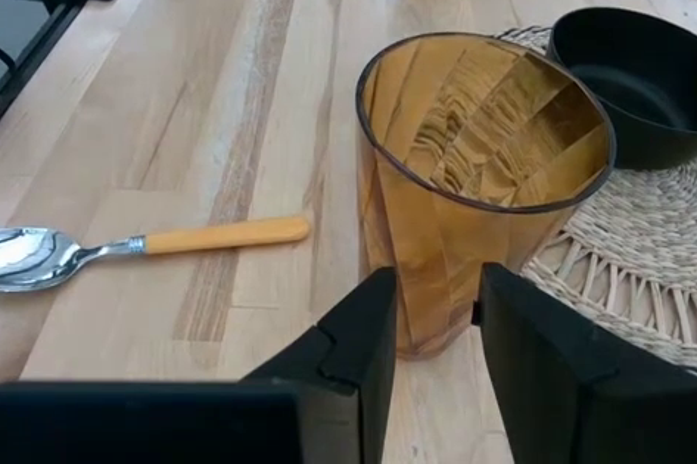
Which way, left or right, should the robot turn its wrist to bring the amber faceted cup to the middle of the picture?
right
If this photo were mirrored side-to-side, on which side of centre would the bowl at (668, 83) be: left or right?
left
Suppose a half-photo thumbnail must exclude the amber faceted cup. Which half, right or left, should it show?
left
